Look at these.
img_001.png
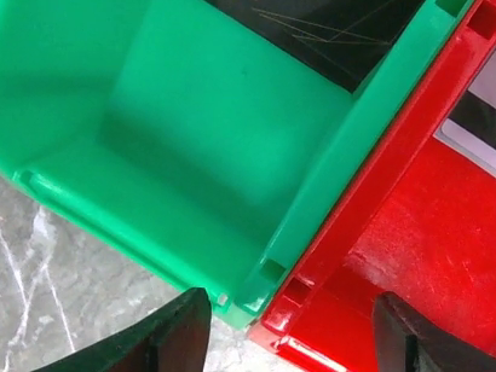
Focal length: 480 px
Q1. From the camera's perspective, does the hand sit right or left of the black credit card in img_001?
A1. Left

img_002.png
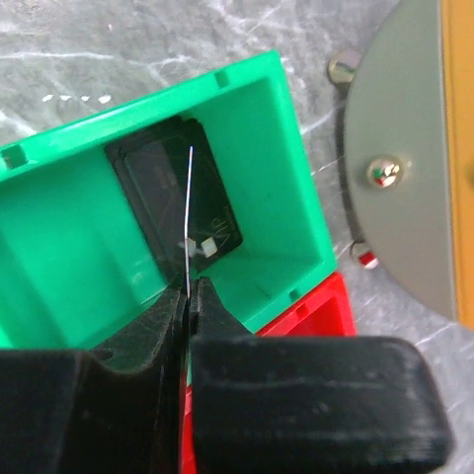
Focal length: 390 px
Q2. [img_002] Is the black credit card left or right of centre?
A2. Left

